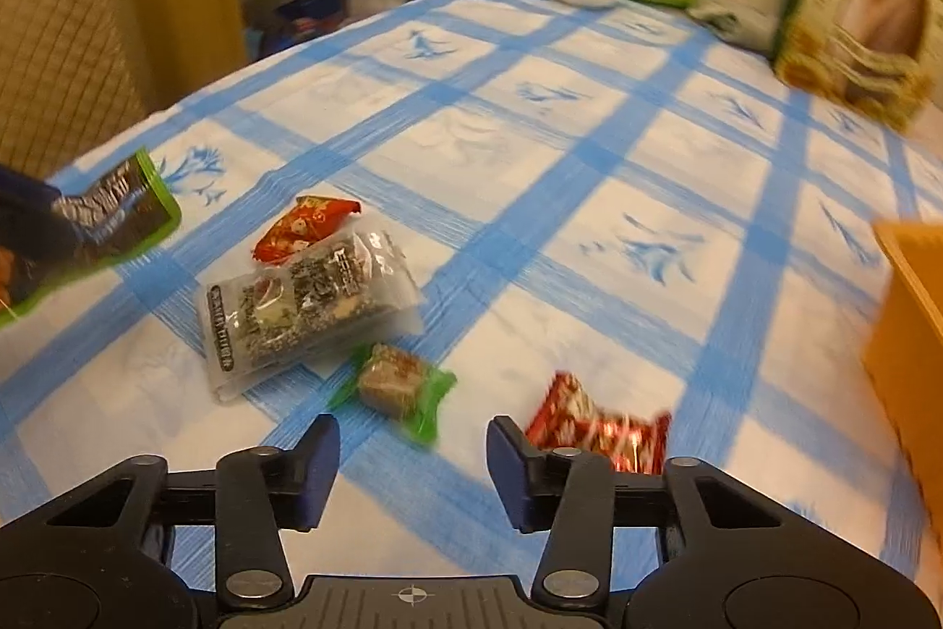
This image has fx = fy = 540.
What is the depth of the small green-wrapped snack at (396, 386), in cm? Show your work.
Physical size ≈ 2.4 cm
Edge pixels: (385, 415), (410, 353)
Size in the image = √((410 - 385)² + (415 - 353)²) = 67 px
Distance from the camera = focal length · physical size / size in the image = 540 · 2.4 / 67 = 19.3 cm
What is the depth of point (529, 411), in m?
0.19
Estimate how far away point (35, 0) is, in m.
0.61
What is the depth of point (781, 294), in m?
0.23
